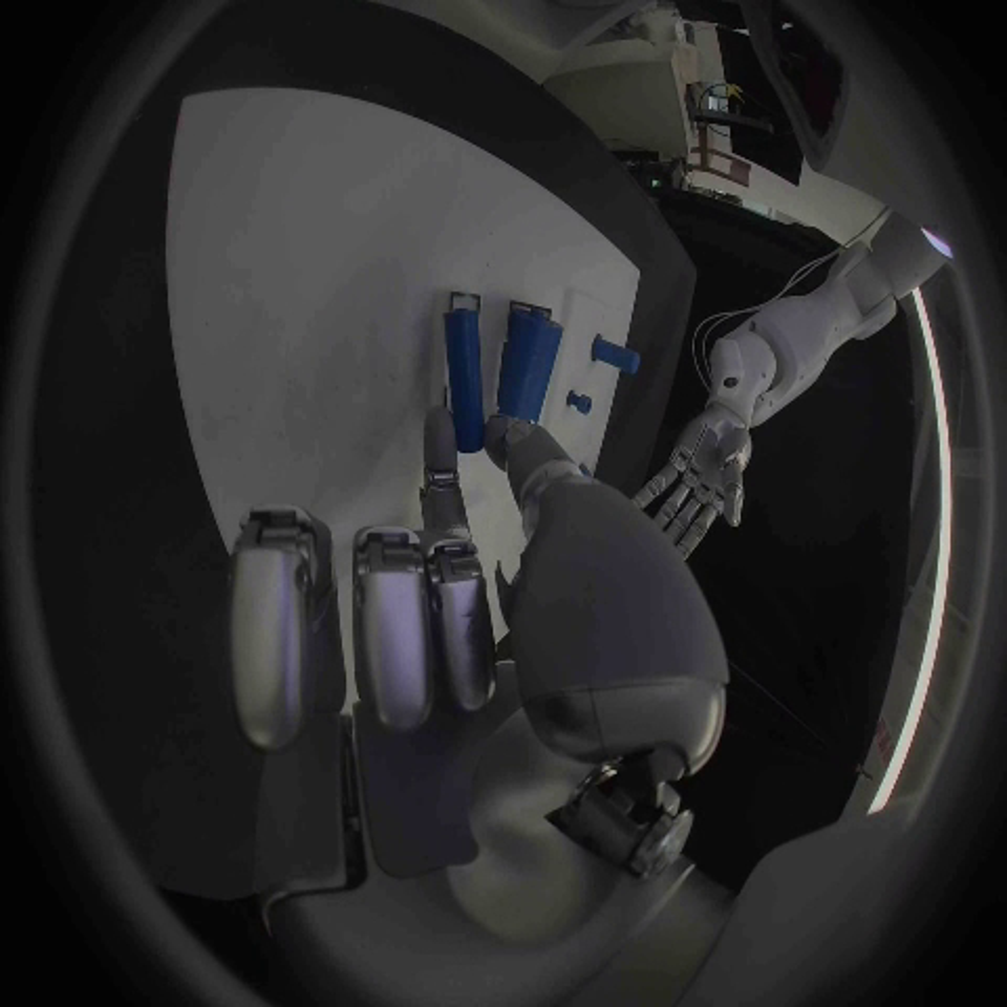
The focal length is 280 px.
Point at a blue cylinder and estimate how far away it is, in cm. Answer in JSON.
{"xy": [533, 340], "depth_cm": 13.9}
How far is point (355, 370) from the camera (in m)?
0.11
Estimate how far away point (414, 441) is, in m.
0.15
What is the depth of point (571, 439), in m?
0.28
